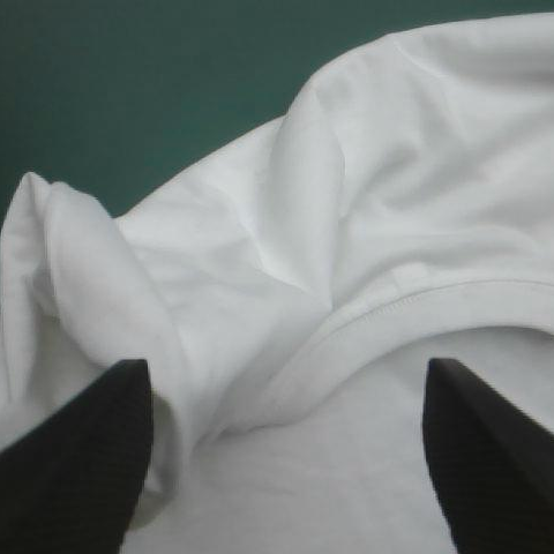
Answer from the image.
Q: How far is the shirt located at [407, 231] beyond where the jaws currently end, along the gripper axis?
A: 14.9 cm
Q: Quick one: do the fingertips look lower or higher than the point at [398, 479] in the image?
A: higher
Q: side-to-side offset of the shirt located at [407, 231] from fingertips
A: 5.6 cm right
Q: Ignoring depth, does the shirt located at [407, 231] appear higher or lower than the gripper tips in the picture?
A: higher
